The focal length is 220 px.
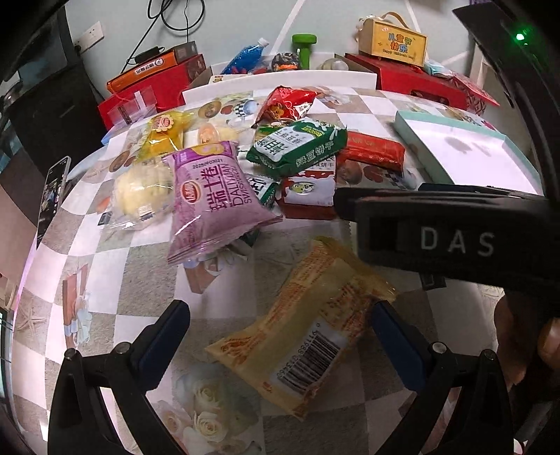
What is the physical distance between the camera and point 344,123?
0.257m

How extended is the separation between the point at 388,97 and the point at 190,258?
0.422 meters

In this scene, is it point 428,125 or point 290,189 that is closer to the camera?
point 290,189

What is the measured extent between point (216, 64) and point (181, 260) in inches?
27.82

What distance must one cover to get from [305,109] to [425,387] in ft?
0.906

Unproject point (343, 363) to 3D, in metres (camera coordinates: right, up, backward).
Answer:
(0.039, -0.074, -0.111)

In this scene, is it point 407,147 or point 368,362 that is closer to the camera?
point 368,362

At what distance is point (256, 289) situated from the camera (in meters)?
0.144

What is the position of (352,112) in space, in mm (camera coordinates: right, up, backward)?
(112, 195, -270)

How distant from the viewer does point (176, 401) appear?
0.335ft

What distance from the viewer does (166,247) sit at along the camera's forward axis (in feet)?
0.549

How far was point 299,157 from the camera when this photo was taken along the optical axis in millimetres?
153

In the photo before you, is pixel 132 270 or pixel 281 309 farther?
pixel 132 270

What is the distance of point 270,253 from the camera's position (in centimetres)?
15.7

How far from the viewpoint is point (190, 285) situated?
0.148m

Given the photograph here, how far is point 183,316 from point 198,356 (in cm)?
4.3

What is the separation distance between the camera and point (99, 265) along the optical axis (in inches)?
6.48

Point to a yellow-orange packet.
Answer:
(304, 329)
